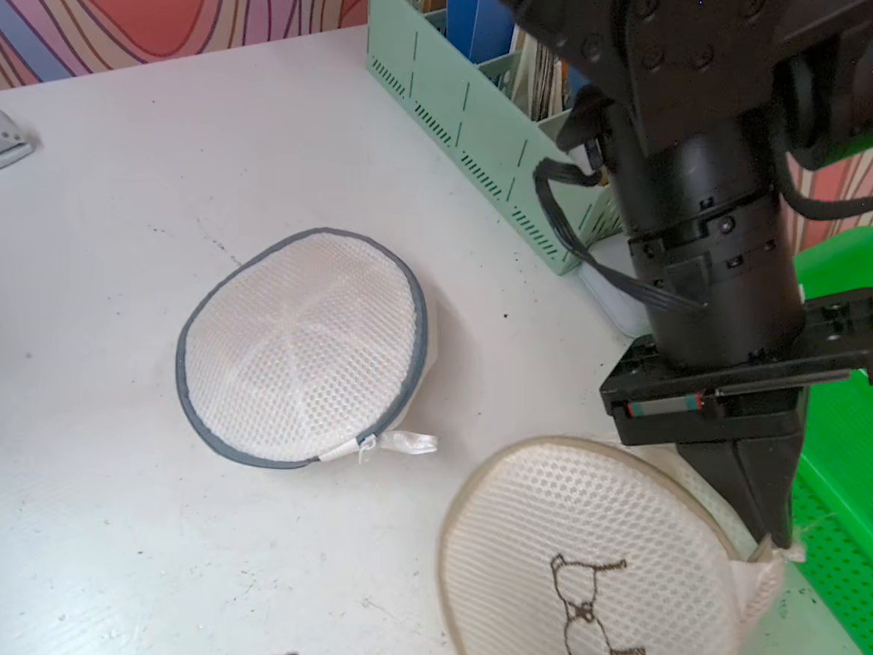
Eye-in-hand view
[INFO] the spray bottle_width: Not visible.
